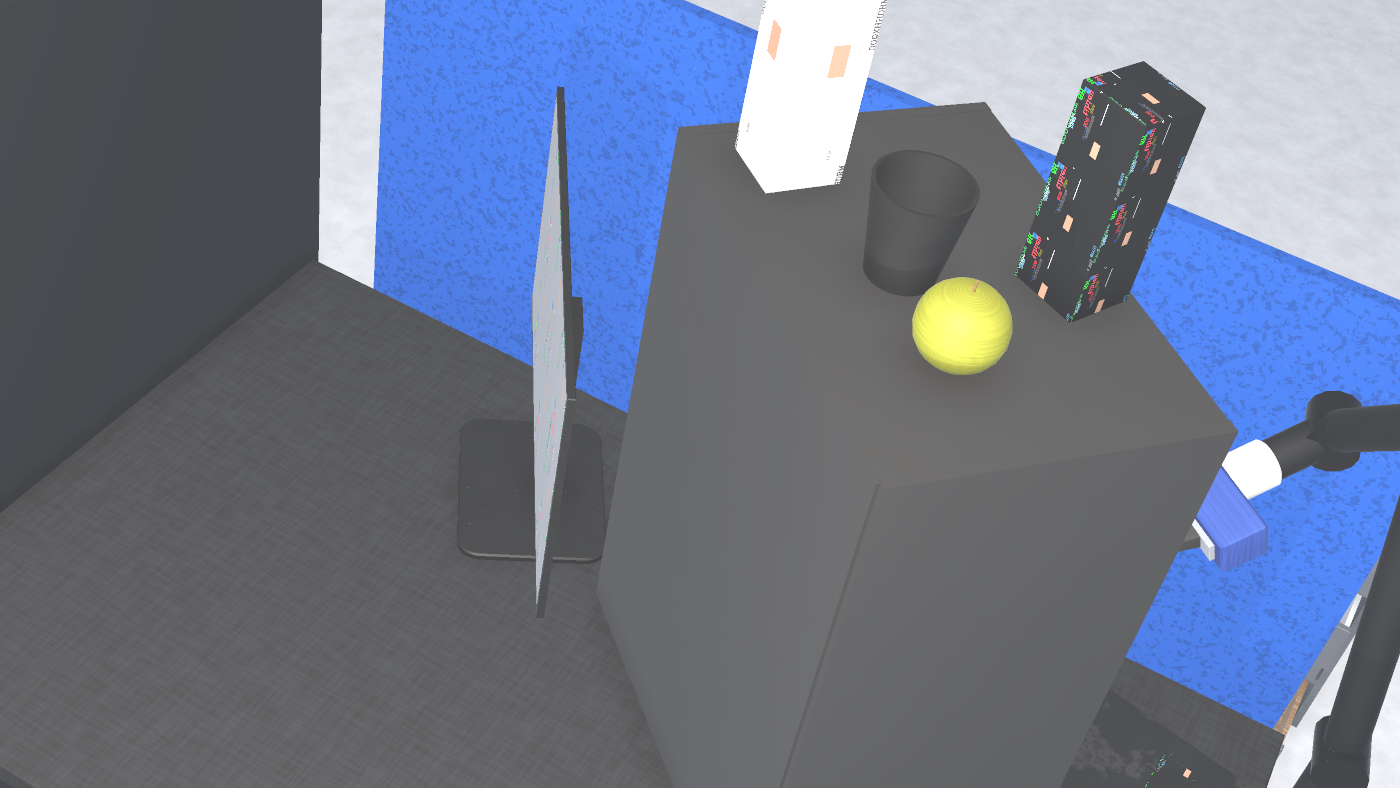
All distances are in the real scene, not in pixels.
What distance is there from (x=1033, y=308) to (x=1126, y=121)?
190 mm

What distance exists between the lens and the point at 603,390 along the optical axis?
2.481 m

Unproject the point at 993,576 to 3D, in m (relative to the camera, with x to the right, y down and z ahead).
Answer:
(0.233, 0.145, 1.430)

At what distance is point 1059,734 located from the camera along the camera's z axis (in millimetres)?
1657

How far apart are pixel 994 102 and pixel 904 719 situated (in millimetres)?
3114

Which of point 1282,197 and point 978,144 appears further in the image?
point 1282,197

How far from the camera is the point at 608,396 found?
2483 millimetres

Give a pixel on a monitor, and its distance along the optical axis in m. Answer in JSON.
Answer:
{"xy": [509, 443], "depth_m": 2.145}

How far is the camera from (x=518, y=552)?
2.022 metres

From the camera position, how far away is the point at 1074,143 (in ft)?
4.613

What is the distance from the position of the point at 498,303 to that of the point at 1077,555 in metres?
1.213

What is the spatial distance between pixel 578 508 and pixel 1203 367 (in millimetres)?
725

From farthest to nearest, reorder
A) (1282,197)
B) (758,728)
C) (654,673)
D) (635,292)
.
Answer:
(1282,197) → (635,292) → (654,673) → (758,728)

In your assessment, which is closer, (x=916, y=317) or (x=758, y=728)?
(x=916, y=317)

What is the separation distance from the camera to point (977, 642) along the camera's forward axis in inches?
58.73

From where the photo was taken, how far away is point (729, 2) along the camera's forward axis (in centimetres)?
458.7

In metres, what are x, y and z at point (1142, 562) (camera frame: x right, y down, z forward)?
(0.368, 0.140, 1.494)

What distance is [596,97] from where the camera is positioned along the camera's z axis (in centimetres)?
219.4
